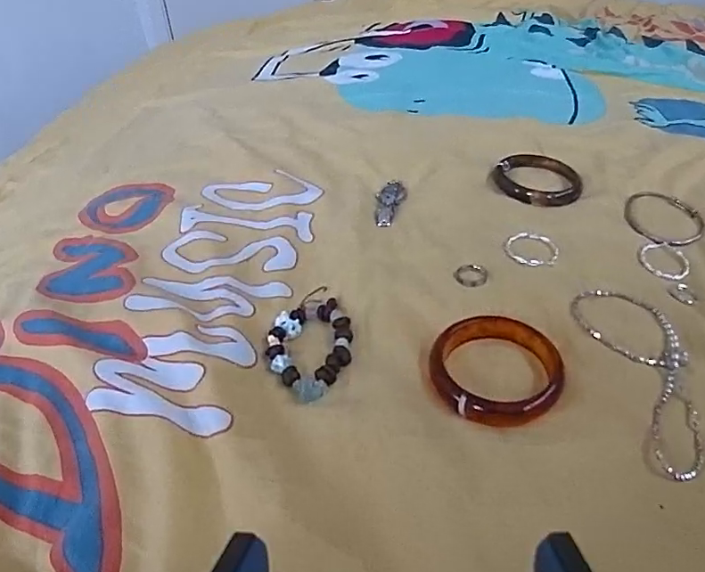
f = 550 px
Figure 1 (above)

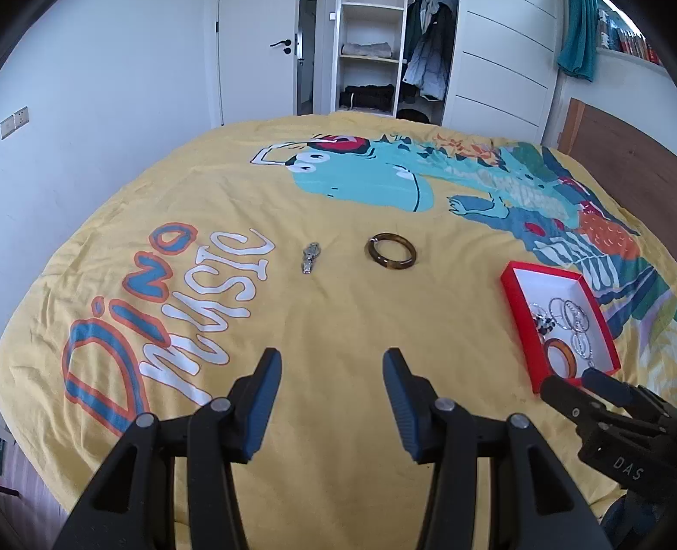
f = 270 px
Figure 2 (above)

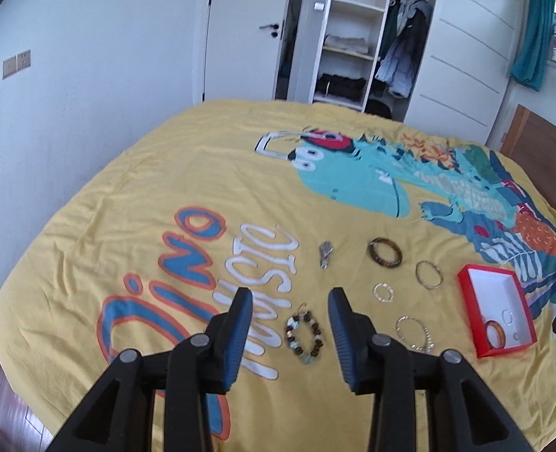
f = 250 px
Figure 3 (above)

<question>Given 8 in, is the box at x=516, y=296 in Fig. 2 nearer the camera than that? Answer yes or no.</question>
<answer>no</answer>
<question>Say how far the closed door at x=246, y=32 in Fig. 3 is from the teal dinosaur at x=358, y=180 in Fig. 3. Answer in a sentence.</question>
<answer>The distance of the closed door at x=246, y=32 in Fig. 3 from the teal dinosaur at x=358, y=180 in Fig. 3 is about 66 in.</answer>
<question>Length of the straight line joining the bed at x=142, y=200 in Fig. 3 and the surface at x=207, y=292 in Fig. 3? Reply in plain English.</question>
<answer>Straight-line distance, the bed at x=142, y=200 in Fig. 3 to the surface at x=207, y=292 in Fig. 3: 12 in.</answer>
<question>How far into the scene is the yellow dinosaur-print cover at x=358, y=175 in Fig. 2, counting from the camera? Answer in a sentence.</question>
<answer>The yellow dinosaur-print cover at x=358, y=175 in Fig. 2 appears at a camera distance of 23 in.</answer>
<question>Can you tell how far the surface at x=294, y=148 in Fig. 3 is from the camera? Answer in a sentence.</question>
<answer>From the look of it, the surface at x=294, y=148 in Fig. 3 is 30 in from the camera.</answer>
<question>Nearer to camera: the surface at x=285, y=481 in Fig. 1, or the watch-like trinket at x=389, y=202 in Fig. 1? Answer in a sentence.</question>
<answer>Looking at the surface at x=285, y=481 in Fig. 1 and the watch-like trinket at x=389, y=202 in Fig. 1, what sits nearer the lens is the surface at x=285, y=481 in Fig. 1.</answer>
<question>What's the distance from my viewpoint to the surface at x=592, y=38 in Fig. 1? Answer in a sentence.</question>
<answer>The surface at x=592, y=38 in Fig. 1 appears at a camera distance of 32 in.</answer>
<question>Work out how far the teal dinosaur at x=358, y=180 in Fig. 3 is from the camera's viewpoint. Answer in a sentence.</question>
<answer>The camera's distance to the teal dinosaur at x=358, y=180 in Fig. 3 comes out to 26 in.</answer>
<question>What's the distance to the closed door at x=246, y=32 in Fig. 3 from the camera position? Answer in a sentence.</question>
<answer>The range from the camera to the closed door at x=246, y=32 in Fig. 3 is 58 in.</answer>
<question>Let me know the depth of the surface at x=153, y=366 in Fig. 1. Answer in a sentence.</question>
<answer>Relative to the camera, the surface at x=153, y=366 in Fig. 1 sits at a depth of 12 in.</answer>
